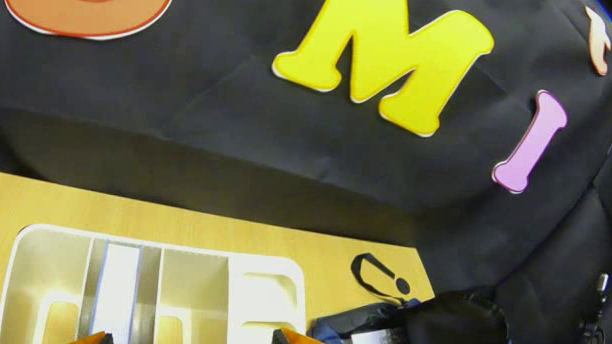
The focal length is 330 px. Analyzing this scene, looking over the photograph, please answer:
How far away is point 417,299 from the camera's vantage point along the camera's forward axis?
0.722 metres

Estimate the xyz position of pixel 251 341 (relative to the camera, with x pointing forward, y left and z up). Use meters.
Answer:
(0.286, 0.045, -0.200)

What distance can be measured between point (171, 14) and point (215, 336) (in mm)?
472

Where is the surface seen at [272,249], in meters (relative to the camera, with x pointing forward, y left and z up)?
(0.626, 0.064, -0.178)

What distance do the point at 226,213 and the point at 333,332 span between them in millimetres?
343

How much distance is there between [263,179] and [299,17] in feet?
1.077

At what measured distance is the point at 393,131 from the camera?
22.69 inches

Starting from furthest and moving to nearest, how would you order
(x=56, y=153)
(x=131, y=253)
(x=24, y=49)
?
(x=56, y=153) > (x=24, y=49) > (x=131, y=253)

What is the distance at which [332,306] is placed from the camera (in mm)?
586

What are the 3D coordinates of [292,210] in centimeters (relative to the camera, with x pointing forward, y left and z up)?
(66.2, 2.7, -9.1)

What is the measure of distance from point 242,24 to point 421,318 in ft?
1.935

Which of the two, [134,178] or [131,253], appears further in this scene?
[134,178]

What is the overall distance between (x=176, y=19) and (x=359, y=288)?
2.213 feet

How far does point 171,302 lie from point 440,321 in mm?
431

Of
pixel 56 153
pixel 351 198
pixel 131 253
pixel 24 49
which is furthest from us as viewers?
pixel 351 198

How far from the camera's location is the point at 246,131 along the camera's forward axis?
0.515 meters

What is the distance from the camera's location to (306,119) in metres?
0.526

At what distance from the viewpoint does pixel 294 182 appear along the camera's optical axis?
601 millimetres

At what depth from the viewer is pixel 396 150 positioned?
2.000 feet

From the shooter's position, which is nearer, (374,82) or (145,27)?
(145,27)

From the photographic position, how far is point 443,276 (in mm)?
873

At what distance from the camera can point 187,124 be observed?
0.479m

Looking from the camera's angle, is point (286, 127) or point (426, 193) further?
point (426, 193)
